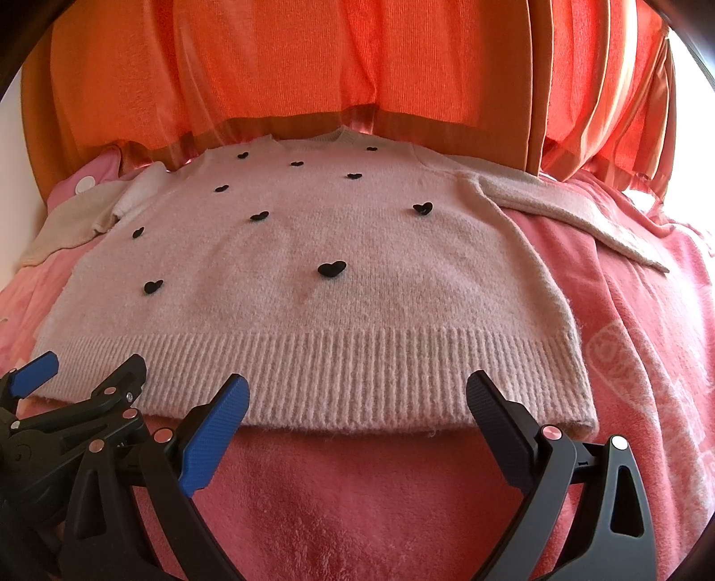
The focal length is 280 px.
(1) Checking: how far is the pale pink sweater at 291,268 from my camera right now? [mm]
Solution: approx. 197 mm
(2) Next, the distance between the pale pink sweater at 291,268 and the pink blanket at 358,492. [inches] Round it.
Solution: approx. 6 in
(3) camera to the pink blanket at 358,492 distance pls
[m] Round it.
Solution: approx. 0.10 m
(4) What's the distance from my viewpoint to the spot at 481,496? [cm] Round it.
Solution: approx. 9 cm
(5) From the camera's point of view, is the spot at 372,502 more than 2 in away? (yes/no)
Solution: yes
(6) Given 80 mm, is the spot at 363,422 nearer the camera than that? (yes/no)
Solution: no
